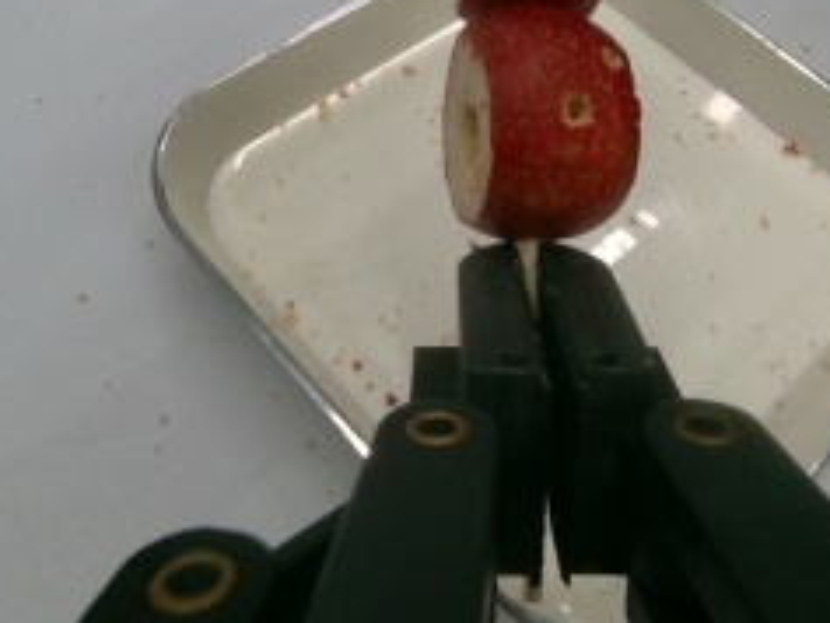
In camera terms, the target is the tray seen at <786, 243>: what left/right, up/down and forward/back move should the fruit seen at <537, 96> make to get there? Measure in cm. 7.4 to the right, 1.4 down, 10.2 forward
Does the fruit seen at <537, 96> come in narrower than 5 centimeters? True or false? true
